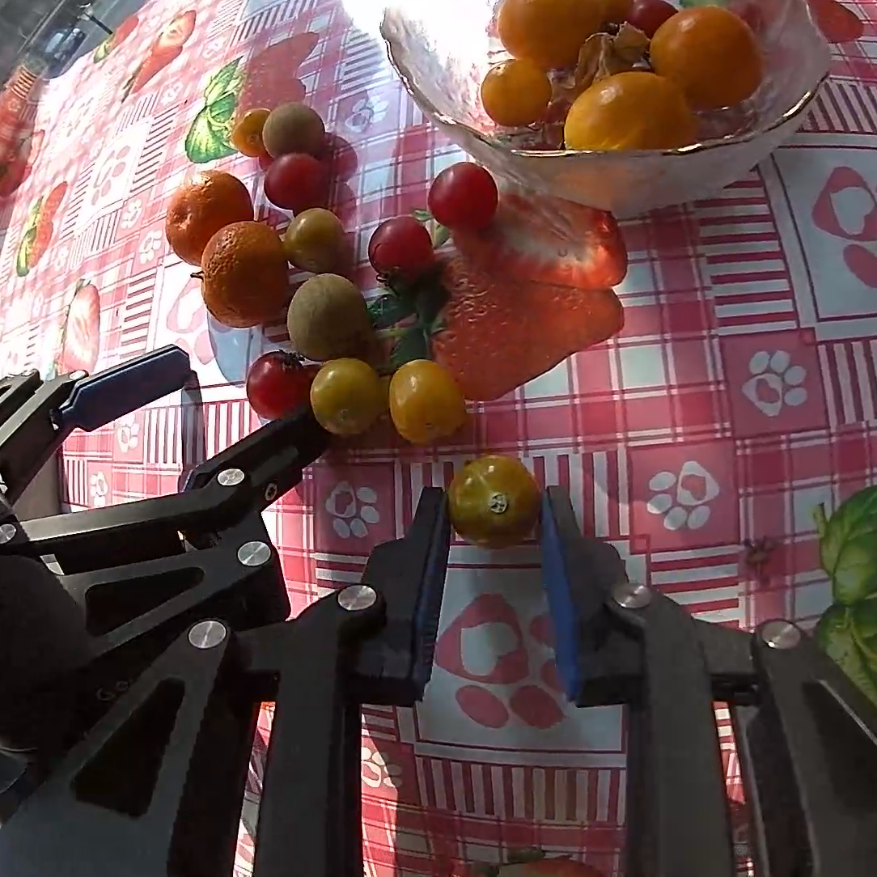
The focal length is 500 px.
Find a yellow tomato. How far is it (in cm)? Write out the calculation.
Location: (494, 501)
Opposite edges: (447, 501), (541, 501)
Span in the image = 541 − 447 = 94 px
Physical span ≈ 2.2 cm
Depth = focal length × physical span / span in the image = 500 × 2.2 / 94 = 11.7 cm
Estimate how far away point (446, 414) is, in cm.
12.5
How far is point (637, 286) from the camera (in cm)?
13.3
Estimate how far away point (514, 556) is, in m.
0.129
